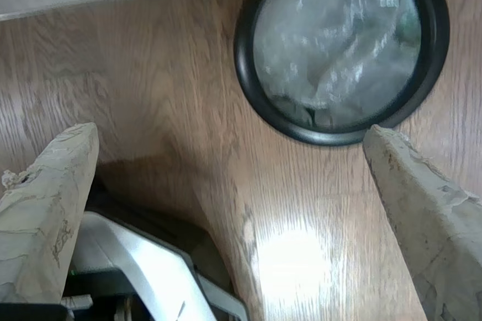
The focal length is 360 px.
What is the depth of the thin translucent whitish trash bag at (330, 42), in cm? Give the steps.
Actual size ≈ 16.7 cm
Edge pixels: (254, 48), (420, 36)
Size in the image = √((420 − 254)² + (48 − 36)²) = 166 px
Distance = focal length × actual size / size in the image = 360 × 16.7 / 166 = 36.2 cm
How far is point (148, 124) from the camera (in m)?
0.737
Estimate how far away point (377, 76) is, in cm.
36.9
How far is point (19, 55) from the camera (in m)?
0.723
